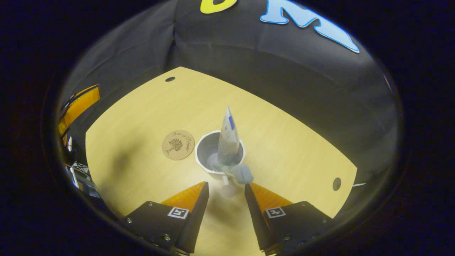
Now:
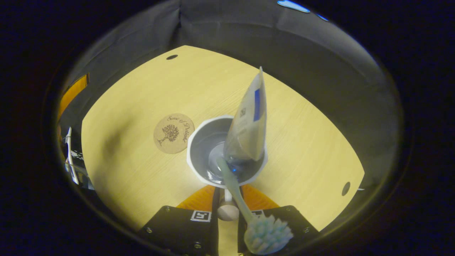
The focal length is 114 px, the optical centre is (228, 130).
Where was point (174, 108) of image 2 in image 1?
[177, 125]
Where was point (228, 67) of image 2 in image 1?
[218, 89]
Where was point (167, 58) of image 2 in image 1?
[165, 80]
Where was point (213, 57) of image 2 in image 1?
[205, 81]
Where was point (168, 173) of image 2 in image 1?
[175, 175]
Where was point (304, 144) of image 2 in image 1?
[283, 148]
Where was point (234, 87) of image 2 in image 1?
[223, 108]
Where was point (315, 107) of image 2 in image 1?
[293, 118]
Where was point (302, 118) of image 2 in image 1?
[281, 128]
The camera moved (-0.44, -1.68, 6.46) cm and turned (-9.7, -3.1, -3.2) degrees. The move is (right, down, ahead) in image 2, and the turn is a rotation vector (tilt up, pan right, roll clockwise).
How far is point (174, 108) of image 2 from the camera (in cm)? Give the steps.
In image 1: (177, 125)
Lens distortion: too large to triangulate
Estimated depth ≈ 22.0 cm
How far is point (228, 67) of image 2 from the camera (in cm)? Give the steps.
In image 1: (218, 89)
Lens distortion: too large to triangulate
Estimated depth ≈ 29.5 cm
